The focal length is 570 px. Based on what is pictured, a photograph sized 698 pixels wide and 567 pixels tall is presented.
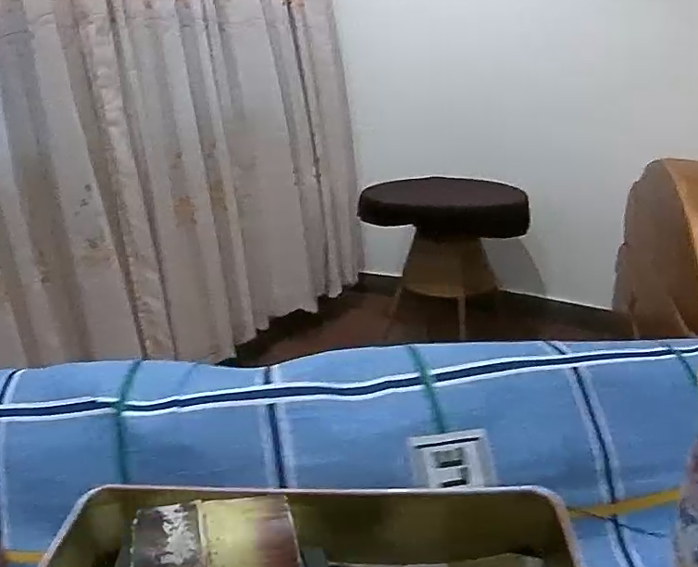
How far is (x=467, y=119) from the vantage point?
229.4 cm

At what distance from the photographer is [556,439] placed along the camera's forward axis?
25.4 centimetres

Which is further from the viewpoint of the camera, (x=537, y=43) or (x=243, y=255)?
(x=537, y=43)

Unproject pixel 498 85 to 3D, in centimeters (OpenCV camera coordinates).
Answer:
(63.7, -82.4, 219.7)

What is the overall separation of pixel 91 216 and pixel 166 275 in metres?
0.339

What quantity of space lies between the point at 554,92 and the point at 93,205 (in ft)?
5.836

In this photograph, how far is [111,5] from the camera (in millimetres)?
1291

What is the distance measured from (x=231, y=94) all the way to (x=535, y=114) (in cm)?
119.0

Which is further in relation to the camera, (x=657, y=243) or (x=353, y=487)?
(x=657, y=243)

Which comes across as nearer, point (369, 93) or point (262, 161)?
point (262, 161)

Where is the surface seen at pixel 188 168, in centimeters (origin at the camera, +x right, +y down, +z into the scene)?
(-45.1, -35.0, 160.4)

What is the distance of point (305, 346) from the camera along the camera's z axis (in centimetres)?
206.1

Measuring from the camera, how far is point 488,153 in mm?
2311

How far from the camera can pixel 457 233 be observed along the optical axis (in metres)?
1.901

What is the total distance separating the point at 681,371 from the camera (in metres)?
0.279

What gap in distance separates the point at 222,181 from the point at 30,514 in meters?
1.597

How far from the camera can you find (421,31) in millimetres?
2225
